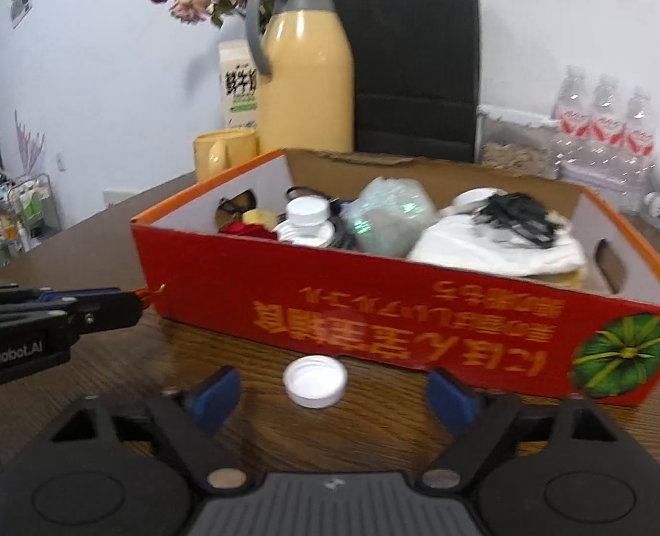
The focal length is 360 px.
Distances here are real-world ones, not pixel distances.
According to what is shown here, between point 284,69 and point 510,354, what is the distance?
16.65 inches

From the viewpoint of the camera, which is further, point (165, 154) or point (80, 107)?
point (80, 107)

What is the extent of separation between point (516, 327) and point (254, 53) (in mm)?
427

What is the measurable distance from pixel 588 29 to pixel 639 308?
0.576 meters

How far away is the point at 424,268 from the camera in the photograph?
14.8cm

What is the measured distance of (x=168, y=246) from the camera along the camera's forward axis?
19.2 cm

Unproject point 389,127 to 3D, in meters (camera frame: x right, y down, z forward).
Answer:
(0.093, -0.222, 0.539)

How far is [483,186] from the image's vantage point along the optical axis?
33.3 cm

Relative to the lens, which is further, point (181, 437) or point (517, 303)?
point (517, 303)

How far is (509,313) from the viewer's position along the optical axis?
0.477 ft

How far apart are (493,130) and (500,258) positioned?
0.356m

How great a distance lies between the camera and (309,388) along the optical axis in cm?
16.9

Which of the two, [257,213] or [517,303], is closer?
[517,303]

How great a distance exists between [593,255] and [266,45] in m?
0.446

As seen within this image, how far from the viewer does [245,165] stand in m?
0.317

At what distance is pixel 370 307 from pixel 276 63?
1.269 ft

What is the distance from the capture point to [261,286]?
183mm

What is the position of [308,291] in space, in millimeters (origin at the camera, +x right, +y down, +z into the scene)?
(-10, 11, 175)

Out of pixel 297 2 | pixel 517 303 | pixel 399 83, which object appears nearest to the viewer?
pixel 517 303

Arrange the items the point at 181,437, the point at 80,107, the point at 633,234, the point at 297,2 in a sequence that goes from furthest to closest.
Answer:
the point at 80,107 > the point at 297,2 > the point at 633,234 > the point at 181,437

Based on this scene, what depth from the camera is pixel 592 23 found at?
0.381 meters

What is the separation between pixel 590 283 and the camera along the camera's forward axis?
24.4 cm

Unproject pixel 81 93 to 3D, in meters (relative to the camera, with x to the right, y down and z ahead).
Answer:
(-0.914, -0.653, 0.997)
